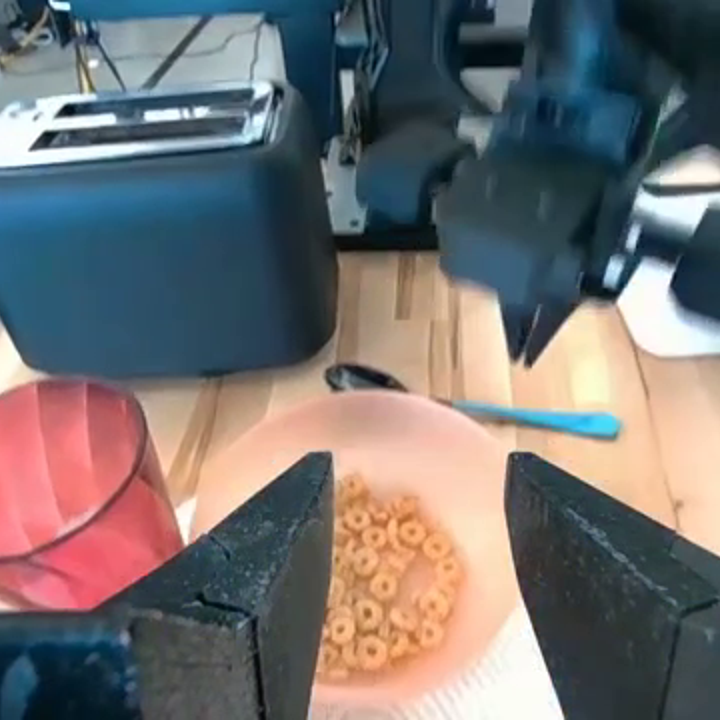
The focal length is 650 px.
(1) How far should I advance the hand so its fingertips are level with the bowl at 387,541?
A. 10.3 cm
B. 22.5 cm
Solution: B
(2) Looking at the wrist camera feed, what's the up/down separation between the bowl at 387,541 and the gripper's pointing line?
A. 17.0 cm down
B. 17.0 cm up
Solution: A
